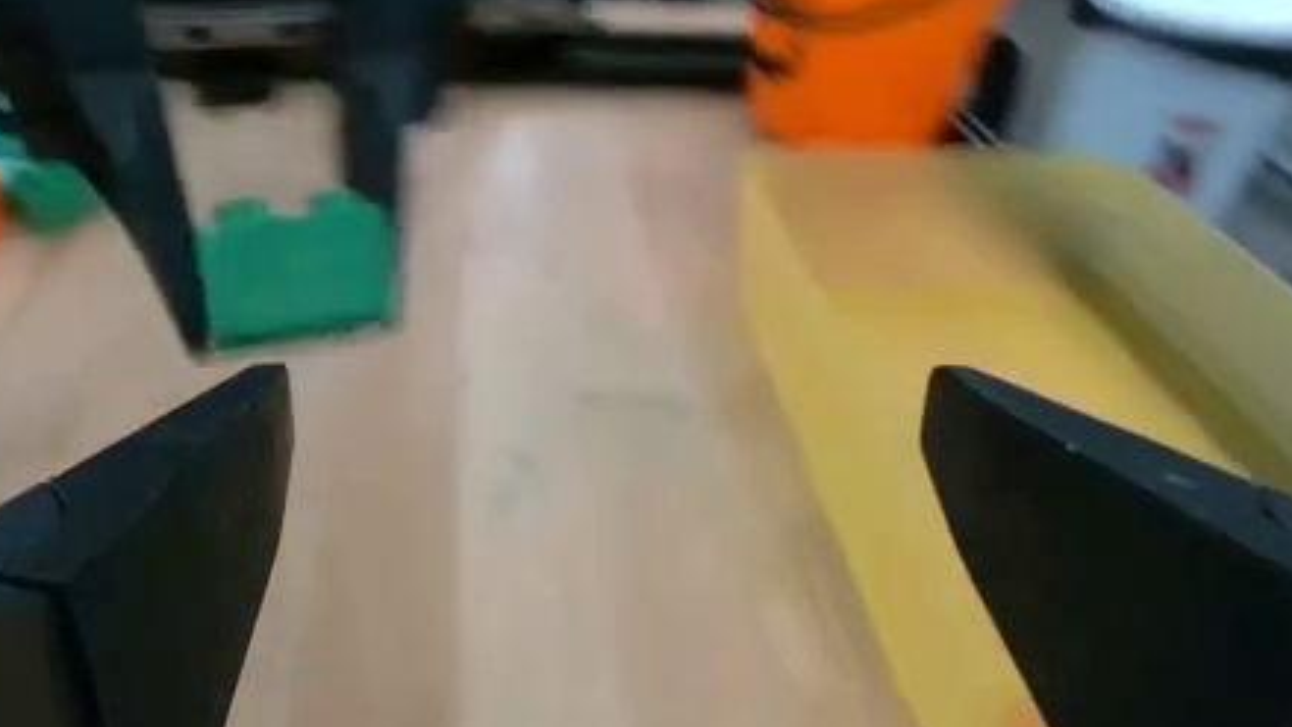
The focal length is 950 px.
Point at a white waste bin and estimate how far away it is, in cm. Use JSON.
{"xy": [1199, 42], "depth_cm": 173.3}
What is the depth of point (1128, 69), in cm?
182.9
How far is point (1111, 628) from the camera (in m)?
0.077
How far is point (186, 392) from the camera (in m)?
0.370
